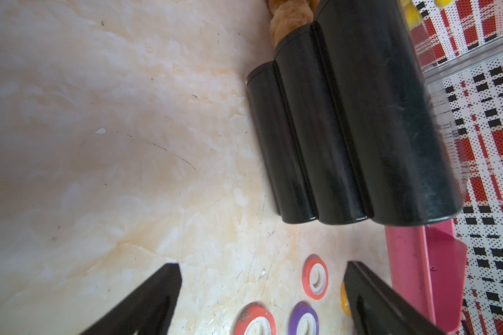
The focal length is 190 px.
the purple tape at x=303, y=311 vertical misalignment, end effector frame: 8 inches down
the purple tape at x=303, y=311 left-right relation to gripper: right
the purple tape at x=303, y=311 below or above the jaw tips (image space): below
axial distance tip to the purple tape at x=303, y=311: 3 inches
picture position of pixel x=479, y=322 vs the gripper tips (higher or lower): lower
